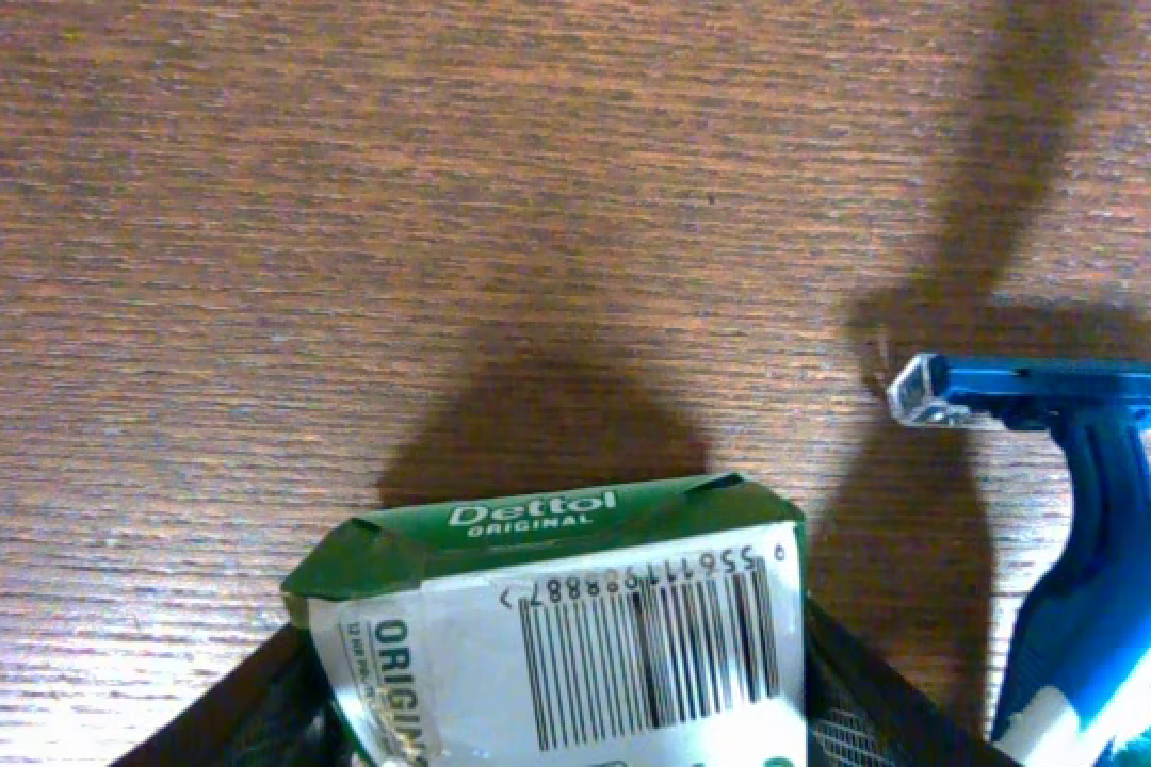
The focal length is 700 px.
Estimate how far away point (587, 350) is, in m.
0.10
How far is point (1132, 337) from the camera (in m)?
0.10
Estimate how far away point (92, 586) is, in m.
0.10
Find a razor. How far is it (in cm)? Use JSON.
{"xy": [1077, 416], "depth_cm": 8.1}
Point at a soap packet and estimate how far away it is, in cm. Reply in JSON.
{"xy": [565, 621], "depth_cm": 7.0}
